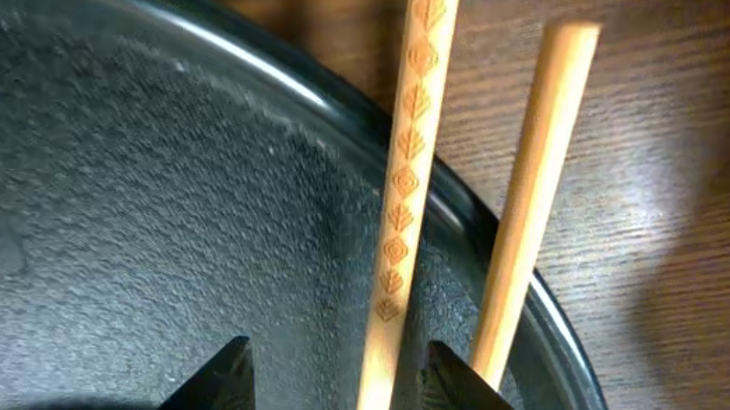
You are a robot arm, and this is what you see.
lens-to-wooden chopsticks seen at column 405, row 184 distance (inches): 3.2
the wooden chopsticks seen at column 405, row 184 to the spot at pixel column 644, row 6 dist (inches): 2.9
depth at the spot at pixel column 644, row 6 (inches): 4.1
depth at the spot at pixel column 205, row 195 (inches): 4.2
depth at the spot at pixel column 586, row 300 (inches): 5.0
